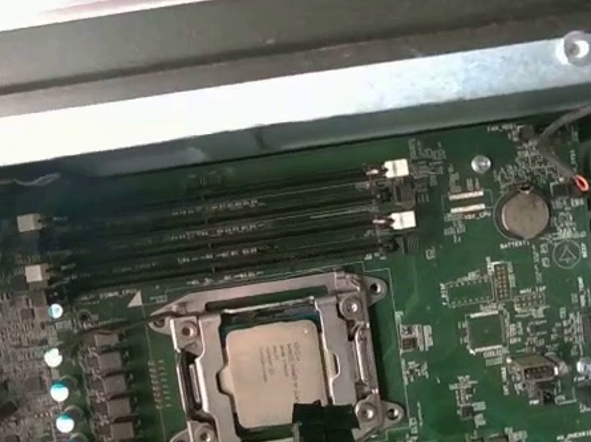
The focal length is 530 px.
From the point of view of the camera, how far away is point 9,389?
23.0cm

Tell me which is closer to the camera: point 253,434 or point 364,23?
point 364,23

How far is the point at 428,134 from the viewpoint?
229mm

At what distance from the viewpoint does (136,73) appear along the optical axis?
0.08 meters

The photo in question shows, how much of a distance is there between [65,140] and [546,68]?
7.2 centimetres

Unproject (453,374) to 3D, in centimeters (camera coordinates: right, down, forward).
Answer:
(7.1, 6.9, 23.4)

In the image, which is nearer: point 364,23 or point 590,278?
point 364,23

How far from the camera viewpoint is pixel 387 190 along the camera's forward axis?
0.721 ft

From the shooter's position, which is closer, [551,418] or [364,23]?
[364,23]

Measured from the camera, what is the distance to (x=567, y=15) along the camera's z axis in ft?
0.25

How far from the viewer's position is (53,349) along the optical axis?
223 mm

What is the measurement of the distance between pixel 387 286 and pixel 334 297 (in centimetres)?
2.5

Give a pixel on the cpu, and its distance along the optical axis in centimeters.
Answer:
(279, 370), 22.4 centimeters

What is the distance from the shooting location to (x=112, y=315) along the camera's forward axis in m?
0.23

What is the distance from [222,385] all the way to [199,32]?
0.592 ft

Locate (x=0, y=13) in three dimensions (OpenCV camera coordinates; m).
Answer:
(-0.139, -0.097, 0.245)

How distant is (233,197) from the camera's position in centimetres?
22.7
